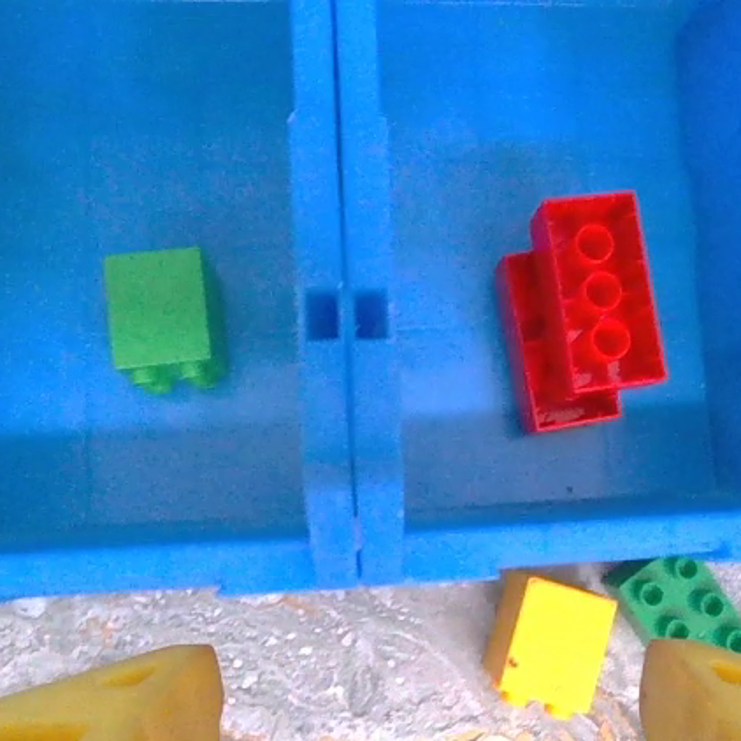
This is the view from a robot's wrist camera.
Relative to the yellow lego located at x=552, y=641, is the green lego located at x=160, y=313 on the left or the right in the image?
left
Image-space vertical direction of the yellow lego located at x=552, y=641 relative to the green lego located at x=160, y=313: up or down?
down
Would a 4 centimeters advance along the gripper axis leave the fingertips short of the level of the yellow lego located at x=552, y=641?
yes
